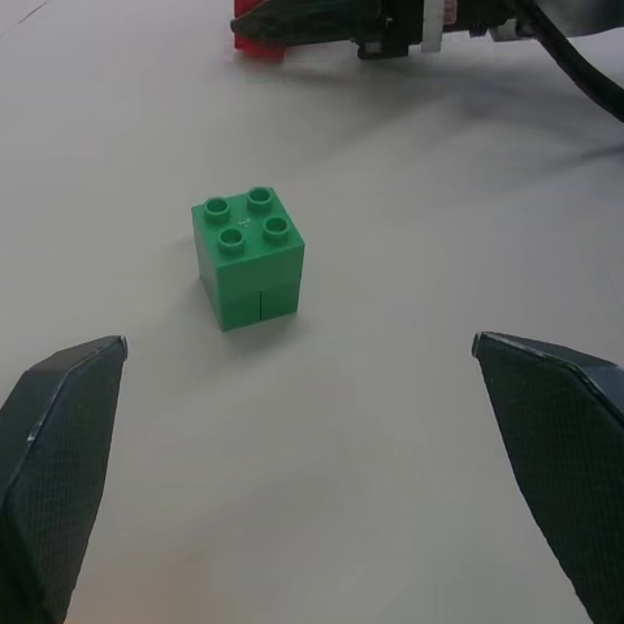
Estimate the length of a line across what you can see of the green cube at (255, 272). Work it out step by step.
Actual size ~ 4.5 cm
Edge pixels: (235, 197), (267, 318)
Size in the image = sqrt((267 - 235)**2 + (318 - 197)**2) = 125 px
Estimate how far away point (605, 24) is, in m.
0.25
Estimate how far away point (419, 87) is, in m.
0.28
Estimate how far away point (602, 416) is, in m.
0.07
